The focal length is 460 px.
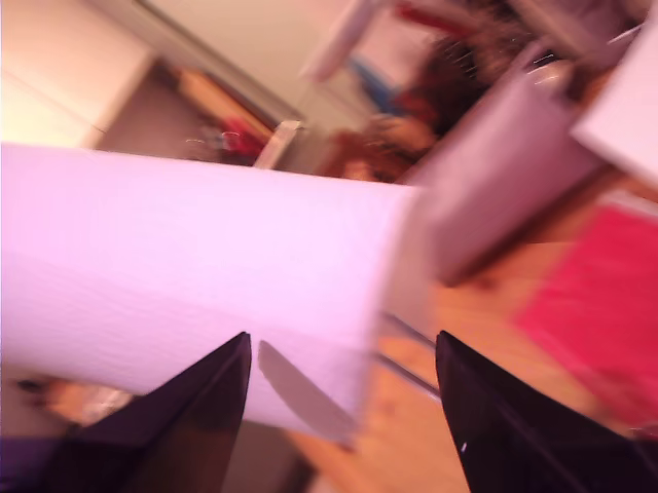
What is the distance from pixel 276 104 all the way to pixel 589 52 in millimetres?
1731

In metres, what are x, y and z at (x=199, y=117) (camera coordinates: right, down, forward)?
(-0.724, -0.700, 2.482)

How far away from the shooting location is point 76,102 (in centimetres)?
208.1

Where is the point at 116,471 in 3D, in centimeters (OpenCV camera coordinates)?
(-3.1, 3.2, 6.7)

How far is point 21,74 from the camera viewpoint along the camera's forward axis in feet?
6.483

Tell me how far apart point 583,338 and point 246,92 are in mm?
2030

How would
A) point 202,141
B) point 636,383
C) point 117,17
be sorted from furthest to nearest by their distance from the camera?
point 202,141
point 117,17
point 636,383

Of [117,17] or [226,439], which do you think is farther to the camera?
[117,17]

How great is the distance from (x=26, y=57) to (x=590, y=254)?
2.346 metres

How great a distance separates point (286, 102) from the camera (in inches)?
84.32

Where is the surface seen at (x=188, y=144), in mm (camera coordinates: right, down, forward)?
(-772, -549, 2444)

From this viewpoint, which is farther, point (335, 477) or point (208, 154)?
point (208, 154)

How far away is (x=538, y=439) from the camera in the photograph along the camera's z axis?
3.12 inches

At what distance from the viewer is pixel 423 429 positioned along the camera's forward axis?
50.7 cm

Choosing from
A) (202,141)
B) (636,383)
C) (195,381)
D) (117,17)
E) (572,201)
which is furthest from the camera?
(202,141)

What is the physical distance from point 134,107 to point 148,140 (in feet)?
0.553

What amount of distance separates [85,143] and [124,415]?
90.36 inches

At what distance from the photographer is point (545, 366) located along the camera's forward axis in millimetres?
422

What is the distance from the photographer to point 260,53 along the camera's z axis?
1.963 meters

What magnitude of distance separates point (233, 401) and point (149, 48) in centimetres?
249.1

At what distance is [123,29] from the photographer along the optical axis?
7.166 feet

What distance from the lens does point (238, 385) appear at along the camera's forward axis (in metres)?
0.116
